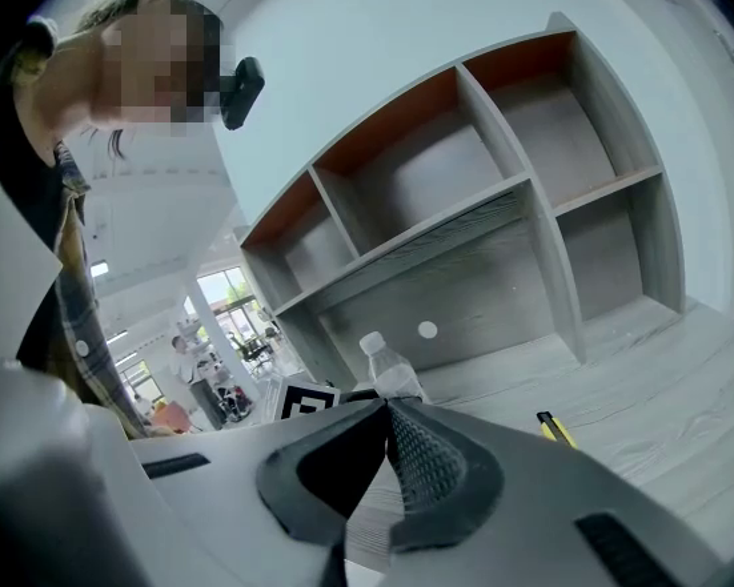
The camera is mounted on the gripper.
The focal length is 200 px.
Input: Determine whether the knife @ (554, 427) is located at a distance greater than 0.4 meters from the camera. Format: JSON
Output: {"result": false}
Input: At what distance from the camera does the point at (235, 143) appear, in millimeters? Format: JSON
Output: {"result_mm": 571}
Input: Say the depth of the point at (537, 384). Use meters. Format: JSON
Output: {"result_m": 0.27}
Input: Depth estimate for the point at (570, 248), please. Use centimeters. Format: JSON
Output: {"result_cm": 29}
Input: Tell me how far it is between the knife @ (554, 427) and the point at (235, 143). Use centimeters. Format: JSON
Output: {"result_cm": 111}
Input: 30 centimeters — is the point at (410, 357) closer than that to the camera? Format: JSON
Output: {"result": false}
